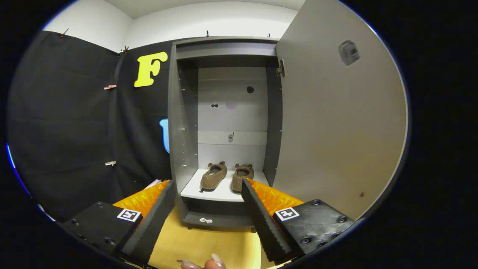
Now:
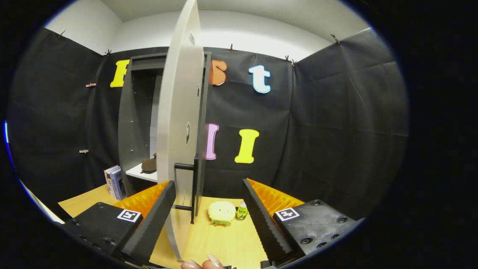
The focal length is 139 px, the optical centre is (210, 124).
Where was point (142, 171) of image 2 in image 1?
[201, 189]
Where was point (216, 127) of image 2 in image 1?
hidden
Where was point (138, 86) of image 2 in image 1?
[185, 80]
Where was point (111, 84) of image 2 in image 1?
[135, 84]
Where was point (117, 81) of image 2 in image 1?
[143, 80]
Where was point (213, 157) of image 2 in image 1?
hidden
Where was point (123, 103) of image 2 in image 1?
[171, 103]
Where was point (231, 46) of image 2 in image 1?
[269, 36]
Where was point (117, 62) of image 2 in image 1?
[139, 58]
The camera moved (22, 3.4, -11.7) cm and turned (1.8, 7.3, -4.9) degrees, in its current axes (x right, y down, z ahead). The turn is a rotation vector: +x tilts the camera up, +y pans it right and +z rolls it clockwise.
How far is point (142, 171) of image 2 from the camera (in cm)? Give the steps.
Match in image 1: (201, 189)
Lens distortion: too large to triangulate
Depth ≈ 60.4 cm
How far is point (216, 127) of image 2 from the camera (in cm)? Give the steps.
Match in image 1: hidden, so can't triangulate
Depth ≈ 95.5 cm
